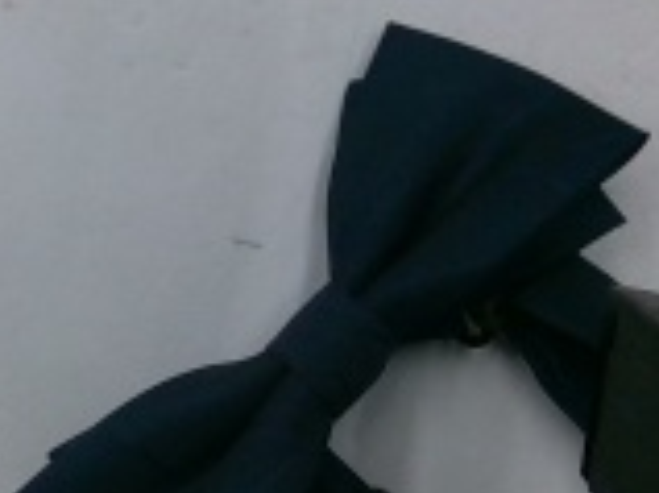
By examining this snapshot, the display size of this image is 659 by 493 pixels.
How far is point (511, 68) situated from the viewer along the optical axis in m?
0.161

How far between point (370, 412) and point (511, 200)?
4.4 centimetres

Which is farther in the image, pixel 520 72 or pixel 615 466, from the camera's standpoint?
pixel 520 72

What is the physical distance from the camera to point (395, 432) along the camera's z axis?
16.2 centimetres

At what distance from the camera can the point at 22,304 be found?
16.7 centimetres

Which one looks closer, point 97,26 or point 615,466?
point 615,466

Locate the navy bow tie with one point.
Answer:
(354, 341)

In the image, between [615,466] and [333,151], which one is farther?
[333,151]

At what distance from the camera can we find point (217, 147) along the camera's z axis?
17.1 cm

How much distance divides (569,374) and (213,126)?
3.06 inches

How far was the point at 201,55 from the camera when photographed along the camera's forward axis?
174mm

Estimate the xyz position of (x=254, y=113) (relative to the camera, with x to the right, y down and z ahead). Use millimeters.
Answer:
(-15, -25, 172)

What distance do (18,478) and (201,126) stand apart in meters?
0.076

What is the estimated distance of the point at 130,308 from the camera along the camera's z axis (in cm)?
16.6

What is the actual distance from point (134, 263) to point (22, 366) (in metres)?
0.029

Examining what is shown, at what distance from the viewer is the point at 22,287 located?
0.550 feet

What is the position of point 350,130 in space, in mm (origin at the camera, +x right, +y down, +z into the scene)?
(3, -20, 162)

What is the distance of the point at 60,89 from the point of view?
6.84 inches
